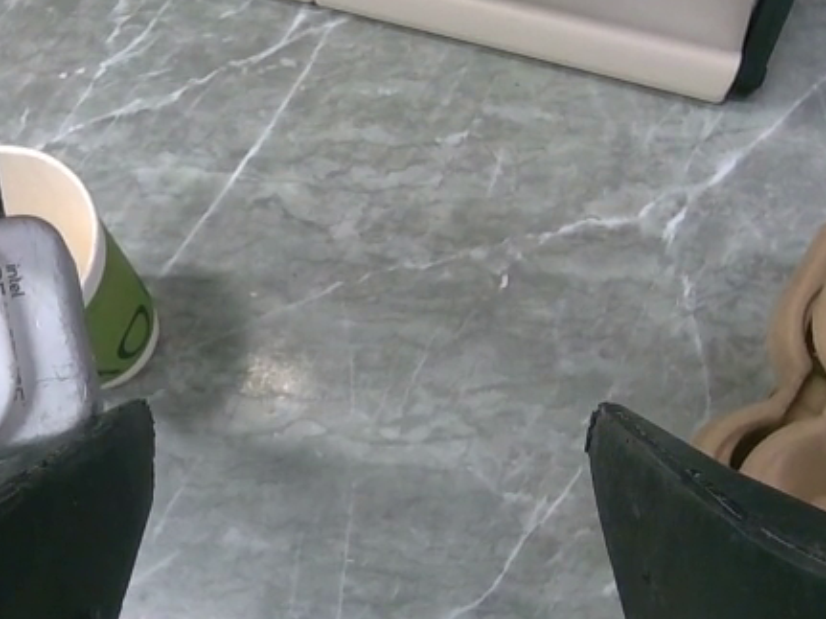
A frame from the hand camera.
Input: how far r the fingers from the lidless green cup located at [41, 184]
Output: 0.214 m.
